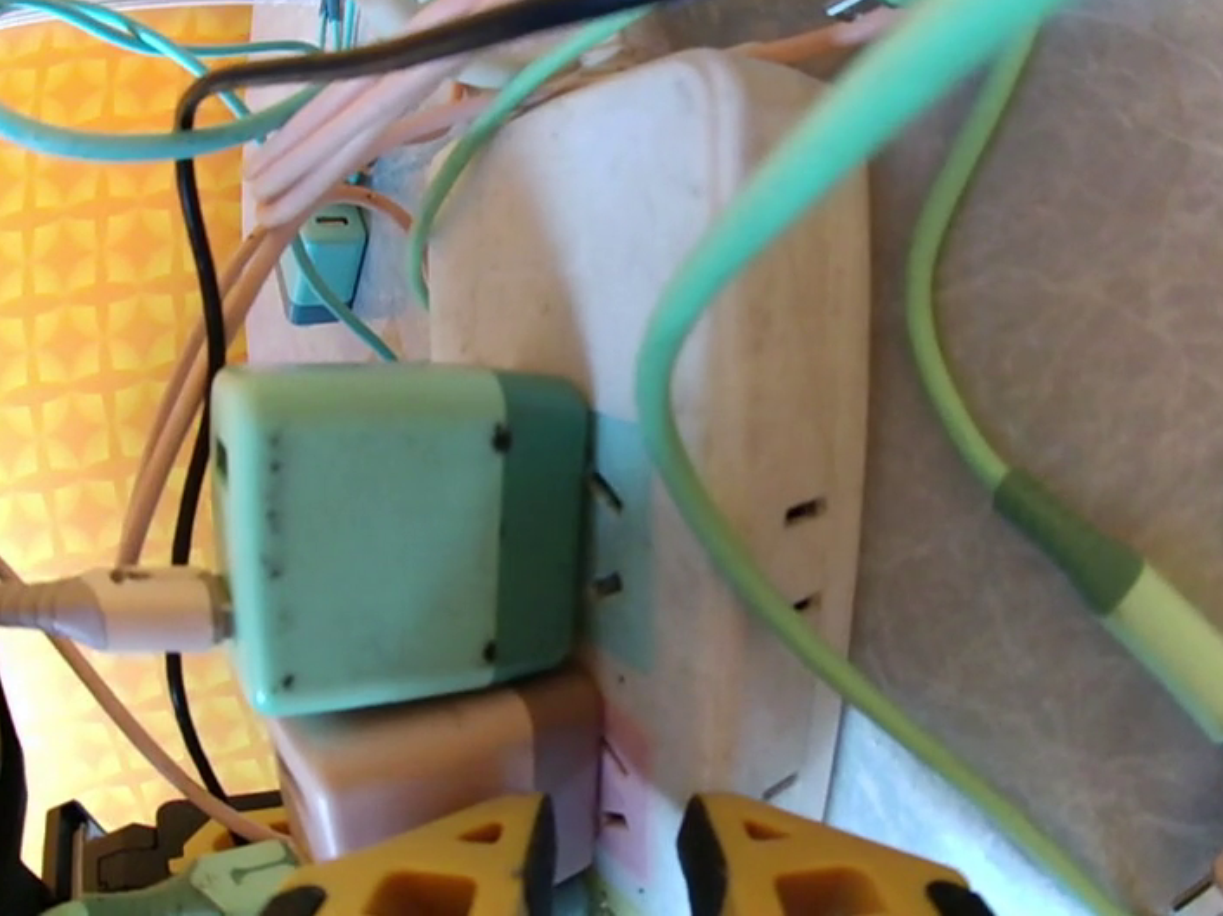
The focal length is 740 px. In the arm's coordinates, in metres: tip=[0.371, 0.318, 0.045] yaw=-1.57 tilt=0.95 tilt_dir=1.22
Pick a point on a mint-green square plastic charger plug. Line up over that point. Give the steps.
Mint-green square plastic charger plug: at (392, 530)
Going straight down, the gripper lands at: (677, 772)
Error right in the picture ≈ -0.020 m
Error up in the picture ≈ 0.037 m
Picture right, in the arm's axes = (cos(yaw), sin(yaw)) = (cos(-1.57), sin(-1.57)) = (0.001, -1.000)
Picture up, in the arm's axes = (-sin(yaw), cos(yaw)) = (1.000, 0.001)
Move = error right × picture right + error up × picture up = -0.020 × (0.001, -1.000) + 0.037 × (1.000, 0.001) = (0.037, 0.020) m
Target = tip + move = (0.371, 0.318) + (0.037, 0.020) = (0.408, 0.338) m
Distance to move = √(0.037² + 0.020²) = 0.042 m
Lined up before the move (within 0.02 m)? 0.042 ≥ 0.02, so no
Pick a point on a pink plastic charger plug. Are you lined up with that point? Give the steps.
Pink plastic charger plug: at (427, 755)
Going straight down, the gripper lands at: (677, 772)
Error right in the picture ≈ -0.019 m
Error up in the picture ≈ 0.004 m
Picture right, in the arm's axes = (cos(yaw), sin(yaw)) = (cos(-1.57), sin(-1.57)) = (0.001, -1.000)
Picture up, in the arm's axes = (-sin(yaw), cos(yaw)) = (1.000, 0.001)
Move = error right × picture right + error up × picture up = -0.019 × (0.001, -1.000) + 0.004 × (1.000, 0.001) = (0.004, 0.019) m
Target = tip + move = (0.371, 0.318) + (0.004, 0.019) = (0.375, 0.337) m
Distance to move = √(0.004² + 0.019²) = 0.019 m
Lined up (within 0.02 m)? 0.019 < 0.02, so yes
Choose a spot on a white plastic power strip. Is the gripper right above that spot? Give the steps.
White plastic power strip: at (738, 383)
Going straight down, the gripper lands at: (677, 772)
Error right in the picture ≈ 0.005 m
Error up in the picture ≈ 0.055 m
Picture right, in the arm's axes = (cos(yaw), sin(yaw)) = (cos(-1.57), sin(-1.57)) = (0.001, -1.000)
Picture up, in the arm's axes = (-sin(yaw), cos(yaw)) = (1.000, 0.001)
Move = error right × picture right + error up × picture up = 0.005 × (0.001, -1.000) + 0.055 × (1.000, 0.001) = (0.055, -0.005) m
Target = tip + move = (0.371, 0.318) + (0.055, -0.005) = (0.426, 0.313) m
Distance to move = √(0.055² + (-0.005)²) = 0.055 m
Lined up (within 0.02 m)? 0.055 ≥ 0.02, so no
